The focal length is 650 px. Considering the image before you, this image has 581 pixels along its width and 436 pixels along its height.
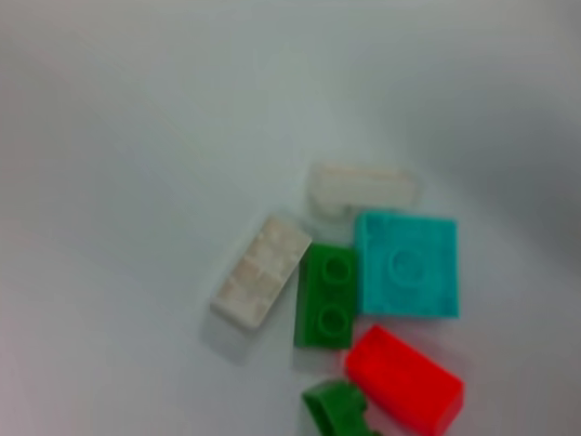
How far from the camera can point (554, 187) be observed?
23.3cm

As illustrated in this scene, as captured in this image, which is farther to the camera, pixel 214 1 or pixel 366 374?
pixel 214 1

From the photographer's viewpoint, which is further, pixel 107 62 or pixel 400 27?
pixel 400 27

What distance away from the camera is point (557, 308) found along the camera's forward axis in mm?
222

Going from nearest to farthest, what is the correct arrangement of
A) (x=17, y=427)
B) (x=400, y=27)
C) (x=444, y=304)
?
1. (x=17, y=427)
2. (x=444, y=304)
3. (x=400, y=27)

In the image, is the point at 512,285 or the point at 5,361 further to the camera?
the point at 512,285

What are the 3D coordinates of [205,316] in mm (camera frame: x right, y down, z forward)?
(-25, 29, 192)

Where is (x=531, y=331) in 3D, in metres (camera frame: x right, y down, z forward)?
(0.079, 0.037, 0.217)

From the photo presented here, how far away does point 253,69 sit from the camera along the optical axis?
0.21m

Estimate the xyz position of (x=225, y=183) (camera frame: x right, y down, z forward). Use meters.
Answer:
(-0.020, -0.011, 0.203)

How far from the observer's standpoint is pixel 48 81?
0.20 metres

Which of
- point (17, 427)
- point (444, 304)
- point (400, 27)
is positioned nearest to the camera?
point (17, 427)

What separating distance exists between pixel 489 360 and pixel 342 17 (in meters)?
0.12

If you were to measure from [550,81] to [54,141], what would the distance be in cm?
17.4

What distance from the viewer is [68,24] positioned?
202 mm

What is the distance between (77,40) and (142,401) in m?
0.11

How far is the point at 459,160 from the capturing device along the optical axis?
0.23m

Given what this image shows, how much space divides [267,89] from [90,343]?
0.315 ft

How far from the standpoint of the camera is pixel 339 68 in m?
0.22

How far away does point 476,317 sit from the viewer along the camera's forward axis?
0.701 ft

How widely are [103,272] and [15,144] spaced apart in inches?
1.76

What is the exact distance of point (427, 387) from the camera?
18.7cm

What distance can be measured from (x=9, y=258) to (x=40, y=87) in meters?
0.05
